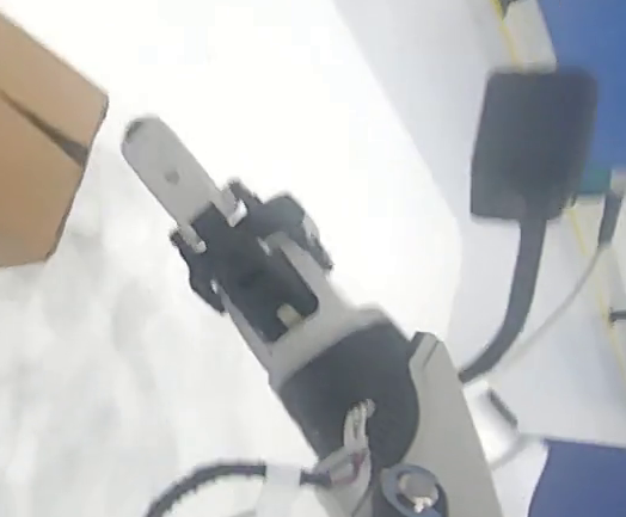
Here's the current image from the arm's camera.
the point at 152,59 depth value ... 38.6 cm.
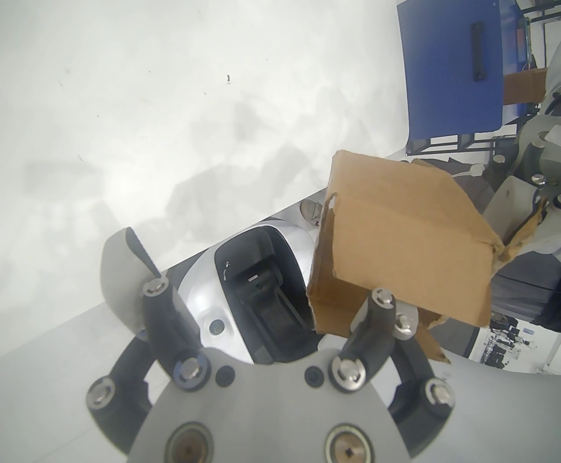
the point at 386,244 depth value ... 10.0 cm.
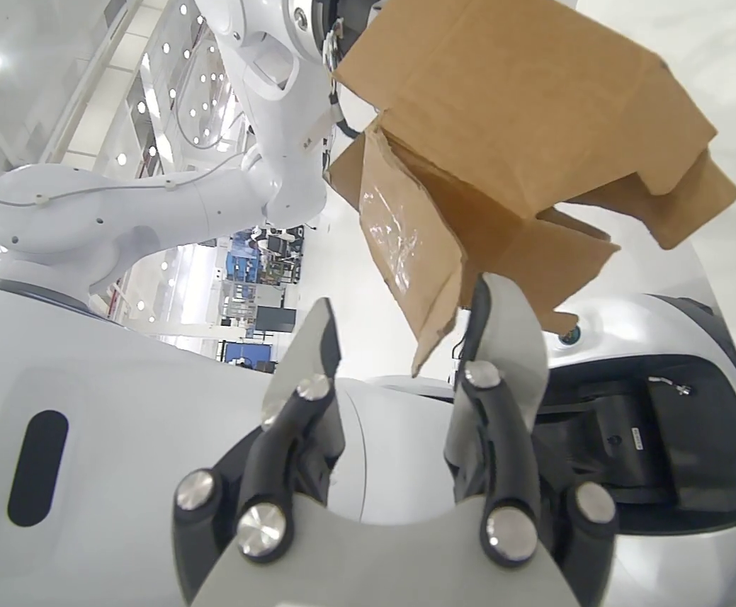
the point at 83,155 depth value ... 447.7 cm.
